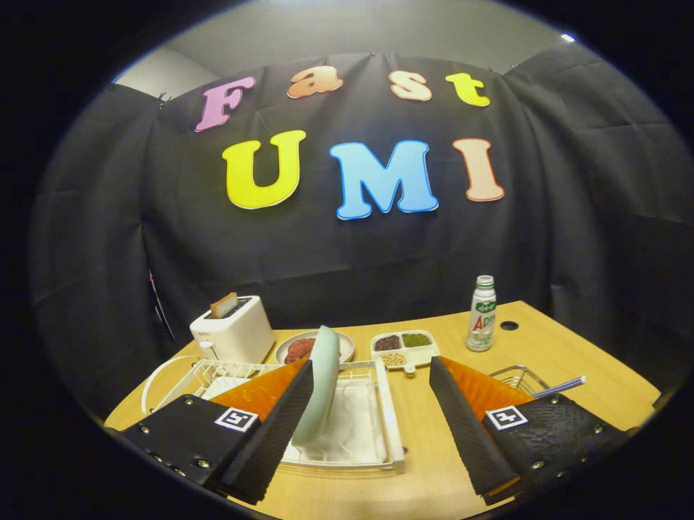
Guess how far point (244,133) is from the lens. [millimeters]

737

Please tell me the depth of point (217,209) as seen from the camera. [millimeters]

762

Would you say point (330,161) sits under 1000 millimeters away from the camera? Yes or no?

Yes.

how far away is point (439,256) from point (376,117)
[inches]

25.7

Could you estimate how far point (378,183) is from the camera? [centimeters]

76.9

